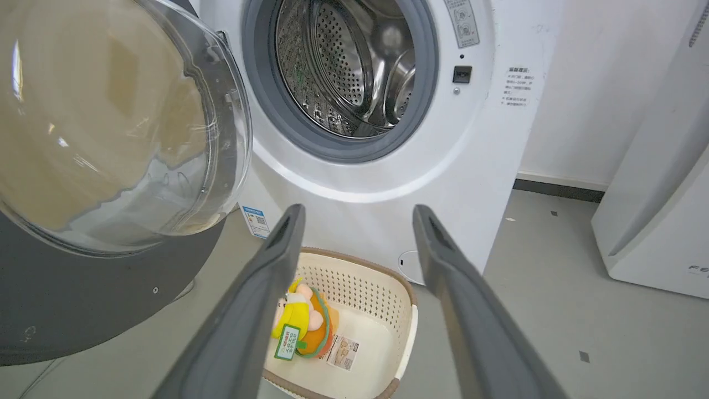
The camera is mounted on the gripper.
Please compute the straight-line distance between the surface at [251, 209] and the surface at [609, 54]. Reply in plain English.
Roughly 98.6 centimeters.
Find the distance between the surface at [590, 382] and the camera. Reply in plain English.
Depth: 46.6 centimeters.
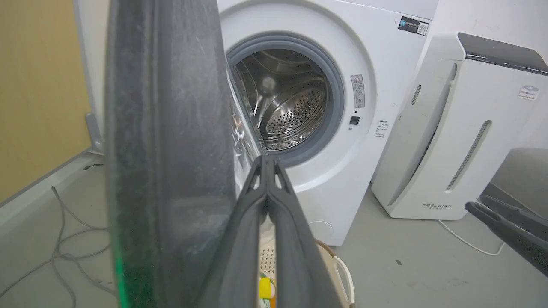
Please compute the straight-line distance between the surface at [307, 157] and the surface at [65, 37]. Reply in plain English.
Roughly 103.1 centimeters.
Find the distance between the surface at [326, 118] and the camera. Reply in plain English.
Depth: 55.1 centimeters.
